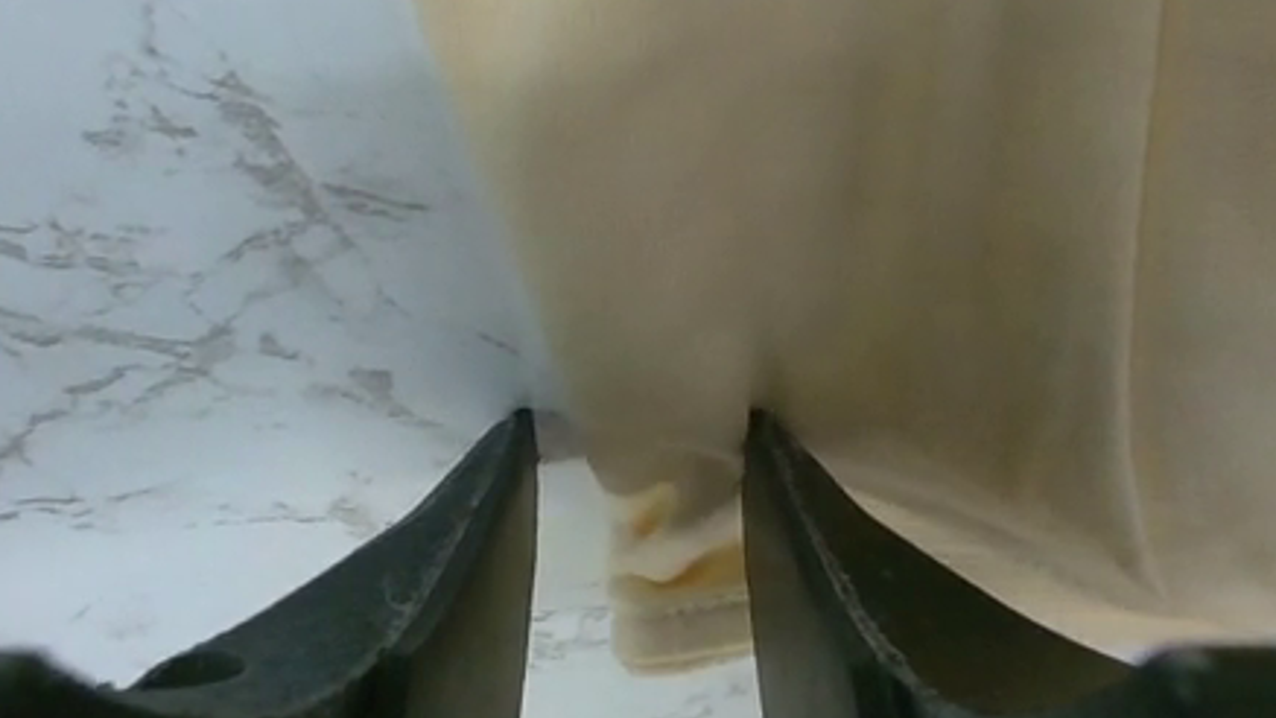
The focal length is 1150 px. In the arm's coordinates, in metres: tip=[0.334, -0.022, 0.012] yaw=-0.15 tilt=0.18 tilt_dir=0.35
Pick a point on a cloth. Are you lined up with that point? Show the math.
Cloth: pixel (1002, 18)
Spot straight below the gripper: (636, 437)
Offset right in the picture ≈ 0.039 m
Offset up in the picture ≈ 0.056 m
Picture right, in the arm's axes = (cos(yaw), sin(yaw)) = (cos(-0.15), sin(-0.15)) = (0.989, -0.149)
Picture up, in the arm's axes = (-sin(yaw), cos(yaw)) = (0.149, 0.989)
Move = offset right · picture right + offset up · picture up = 0.039 · (0.989, -0.149) + 0.056 · (0.149, 0.989) = (0.047, 0.050) m
New position = tip + move = (0.334, -0.022) + (0.047, 0.050) = (0.381, 0.028) m
Length of the move = √(0.047² + 0.050²) = 0.069 m
Lined up (within 0.02 m)? 0.069 ≥ 0.02, so no
